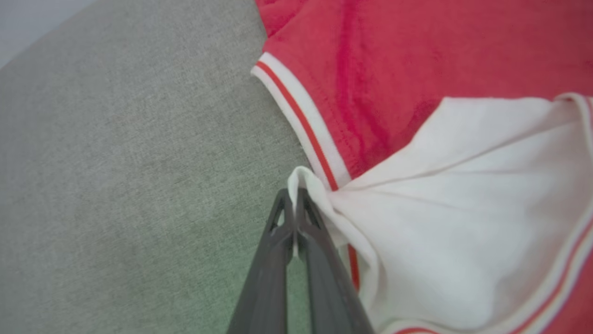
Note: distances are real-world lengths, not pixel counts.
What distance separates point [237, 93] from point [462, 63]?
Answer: About 12.7 centimeters.
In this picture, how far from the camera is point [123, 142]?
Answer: About 15.0 centimeters.
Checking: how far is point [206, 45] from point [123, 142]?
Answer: About 8.7 centimeters.
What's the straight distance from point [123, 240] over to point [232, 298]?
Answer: About 7.7 centimeters.
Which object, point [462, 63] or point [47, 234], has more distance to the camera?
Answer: Point [47, 234].
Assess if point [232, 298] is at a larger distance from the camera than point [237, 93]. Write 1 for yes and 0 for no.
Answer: 0
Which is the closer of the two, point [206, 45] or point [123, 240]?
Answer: Point [123, 240].
